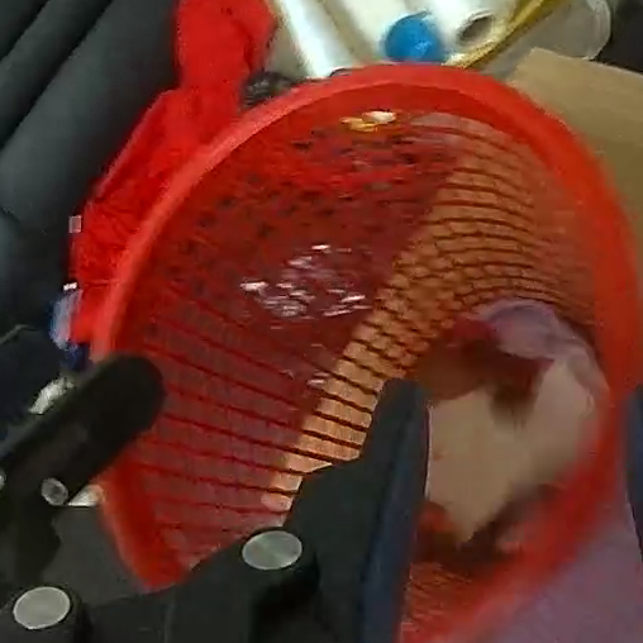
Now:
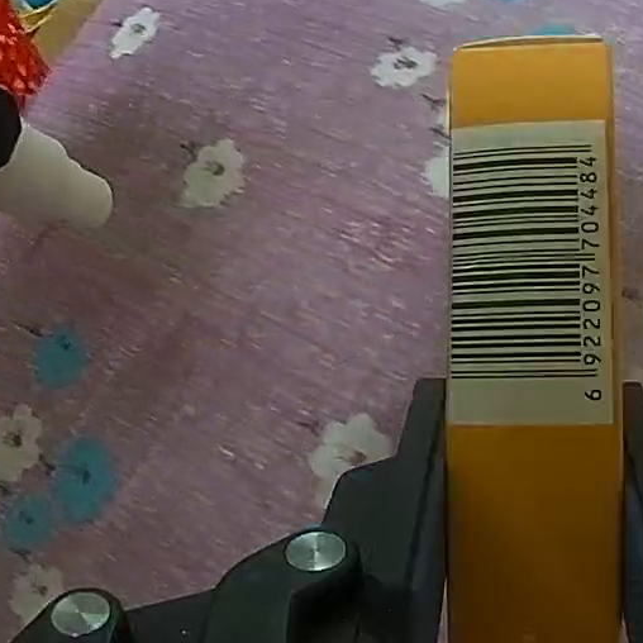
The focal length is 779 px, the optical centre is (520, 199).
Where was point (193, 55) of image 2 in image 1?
out of view
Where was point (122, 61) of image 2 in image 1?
out of view
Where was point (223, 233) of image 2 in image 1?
out of view
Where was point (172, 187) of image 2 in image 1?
out of view
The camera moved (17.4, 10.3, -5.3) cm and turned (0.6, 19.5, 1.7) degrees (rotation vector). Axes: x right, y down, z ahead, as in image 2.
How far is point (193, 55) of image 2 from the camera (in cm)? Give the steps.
In image 1: out of view, so can't triangulate
Depth ≈ 27.4 cm
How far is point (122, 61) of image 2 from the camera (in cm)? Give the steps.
In image 1: out of view, so can't triangulate
Depth ≈ 27.4 cm
